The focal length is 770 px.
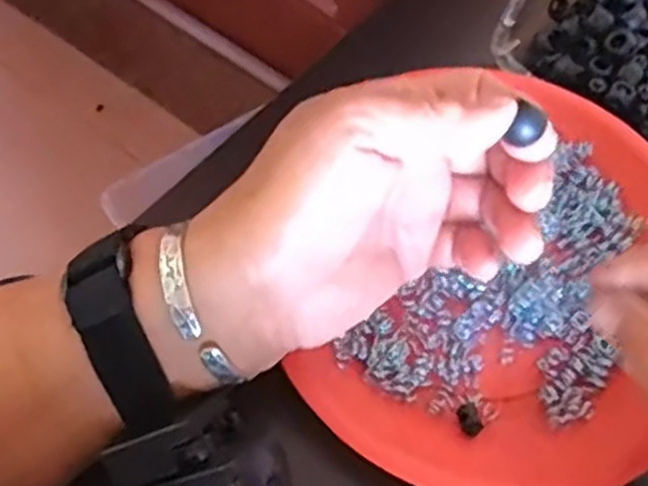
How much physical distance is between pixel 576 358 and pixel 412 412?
0.251ft

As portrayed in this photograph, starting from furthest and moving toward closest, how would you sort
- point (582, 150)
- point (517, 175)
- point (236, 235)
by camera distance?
1. point (582, 150)
2. point (517, 175)
3. point (236, 235)

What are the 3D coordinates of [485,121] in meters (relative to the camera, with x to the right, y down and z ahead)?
(0.051, -0.039, 0.249)

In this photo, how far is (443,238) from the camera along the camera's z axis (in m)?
0.299

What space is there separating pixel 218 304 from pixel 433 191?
92mm

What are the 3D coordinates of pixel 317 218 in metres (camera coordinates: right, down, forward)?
(-0.002, -0.008, 0.240)

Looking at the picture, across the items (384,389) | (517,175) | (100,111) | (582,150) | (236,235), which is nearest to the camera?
(236,235)

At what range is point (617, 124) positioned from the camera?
0.372 meters

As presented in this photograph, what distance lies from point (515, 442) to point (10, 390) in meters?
0.196

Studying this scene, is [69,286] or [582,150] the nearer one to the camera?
[69,286]

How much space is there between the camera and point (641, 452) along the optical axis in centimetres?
30.6

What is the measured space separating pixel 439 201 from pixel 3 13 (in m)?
1.297

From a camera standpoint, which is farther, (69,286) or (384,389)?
(384,389)

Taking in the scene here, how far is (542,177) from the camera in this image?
0.872 ft

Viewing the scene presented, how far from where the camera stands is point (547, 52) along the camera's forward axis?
0.394 metres

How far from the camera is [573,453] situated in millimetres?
311

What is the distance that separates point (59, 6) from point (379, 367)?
1.466m

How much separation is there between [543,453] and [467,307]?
2.69 inches

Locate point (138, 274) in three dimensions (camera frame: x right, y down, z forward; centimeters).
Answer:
(-5.9, 1.0, 24.6)

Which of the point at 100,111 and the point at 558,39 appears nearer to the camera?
the point at 558,39

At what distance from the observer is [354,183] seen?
9.49 inches

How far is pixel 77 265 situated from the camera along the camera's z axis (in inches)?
10.03

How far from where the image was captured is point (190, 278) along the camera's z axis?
9.50 inches
